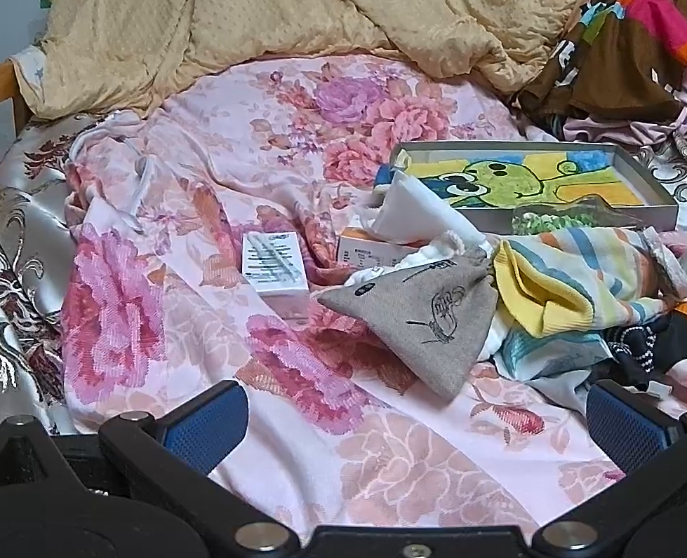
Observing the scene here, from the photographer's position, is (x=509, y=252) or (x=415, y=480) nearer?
(x=415, y=480)

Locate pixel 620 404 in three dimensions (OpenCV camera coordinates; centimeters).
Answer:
(6.5, 3.1, 11.1)

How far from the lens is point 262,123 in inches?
30.72

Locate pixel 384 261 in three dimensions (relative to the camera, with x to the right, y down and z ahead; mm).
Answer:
(35, -15, 452)

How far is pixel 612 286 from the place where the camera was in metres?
0.358

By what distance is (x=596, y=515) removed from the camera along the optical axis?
6.0 cm

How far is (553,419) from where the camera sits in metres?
0.272

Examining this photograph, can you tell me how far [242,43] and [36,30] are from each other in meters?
0.707

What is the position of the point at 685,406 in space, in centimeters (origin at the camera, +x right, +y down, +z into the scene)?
(23.5, 9.3, 30.3)

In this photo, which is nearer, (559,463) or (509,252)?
(559,463)

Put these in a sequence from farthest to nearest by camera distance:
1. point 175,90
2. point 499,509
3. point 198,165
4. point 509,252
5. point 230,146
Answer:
point 175,90 → point 230,146 → point 198,165 → point 509,252 → point 499,509

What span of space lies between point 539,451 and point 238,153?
1.949 ft

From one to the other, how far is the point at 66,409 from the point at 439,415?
0.208m

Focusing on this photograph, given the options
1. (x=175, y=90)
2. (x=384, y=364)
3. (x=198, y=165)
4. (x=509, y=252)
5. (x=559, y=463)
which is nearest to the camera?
(x=559, y=463)

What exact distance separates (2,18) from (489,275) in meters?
1.411

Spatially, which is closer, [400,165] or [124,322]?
[124,322]

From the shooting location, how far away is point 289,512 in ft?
0.687

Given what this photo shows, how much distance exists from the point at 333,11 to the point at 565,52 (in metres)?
0.442

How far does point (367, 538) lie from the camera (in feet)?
0.203

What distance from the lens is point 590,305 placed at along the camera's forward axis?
0.315 meters

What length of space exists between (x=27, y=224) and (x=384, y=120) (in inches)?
23.93

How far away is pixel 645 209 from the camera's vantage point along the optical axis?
20.05 inches

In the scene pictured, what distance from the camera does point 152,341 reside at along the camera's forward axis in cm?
29.4
